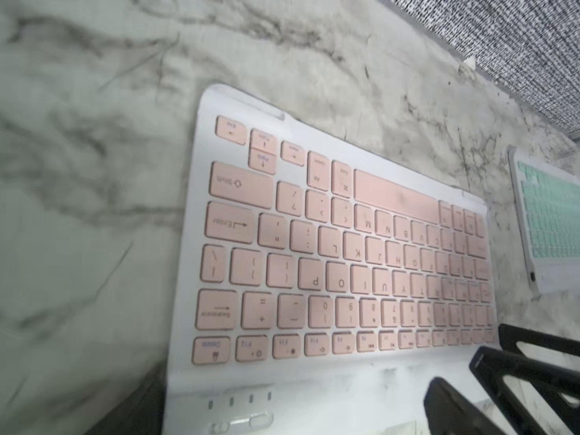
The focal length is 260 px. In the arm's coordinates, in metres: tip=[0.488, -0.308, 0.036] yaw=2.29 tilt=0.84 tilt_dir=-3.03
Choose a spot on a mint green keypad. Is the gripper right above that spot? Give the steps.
Mint green keypad: pixel (555, 201)
Spot straight below the gripper: (267, 376)
Offset right in the image: about 0.393 m
Offset up in the image: about 0.140 m
Image right, in the arm's axes = (cos(yaw), sin(yaw)) = (cos(2.29), sin(2.29)) = (-0.659, 0.752)
Image up, in the arm's axes = (-sin(yaw), cos(yaw)) = (-0.752, -0.659)
Move = offset right * image right + offset up * image up = 0.393 * (-0.659, 0.752) + 0.140 * (-0.752, -0.659) = (-0.364, 0.203) m
New position = tip + move = (0.488, -0.308) + (-0.364, 0.203) = (0.124, -0.105) m
Length of the move = sqrt((-0.364)^2 + 0.203^2) = 0.417 m
Lined up (within 0.02 m)? 0.417 >= 0.02, so no
